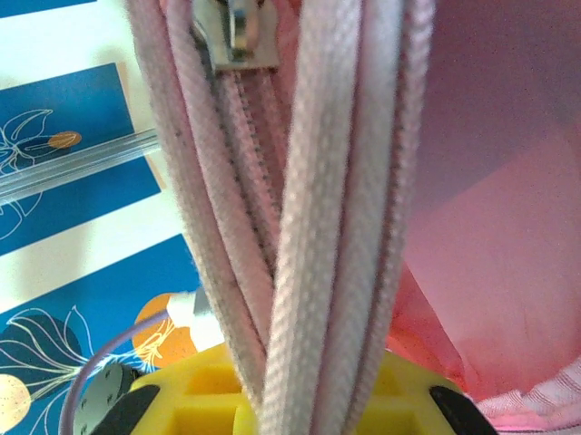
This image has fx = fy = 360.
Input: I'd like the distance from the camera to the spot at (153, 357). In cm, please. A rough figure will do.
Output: 74cm
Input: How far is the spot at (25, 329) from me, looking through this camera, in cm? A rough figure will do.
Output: 70cm
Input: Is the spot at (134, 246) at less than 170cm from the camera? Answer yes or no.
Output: Yes
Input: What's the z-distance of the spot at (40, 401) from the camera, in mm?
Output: 674mm
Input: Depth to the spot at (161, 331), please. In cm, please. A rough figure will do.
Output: 76cm
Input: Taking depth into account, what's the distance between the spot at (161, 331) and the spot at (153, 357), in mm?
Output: 54mm
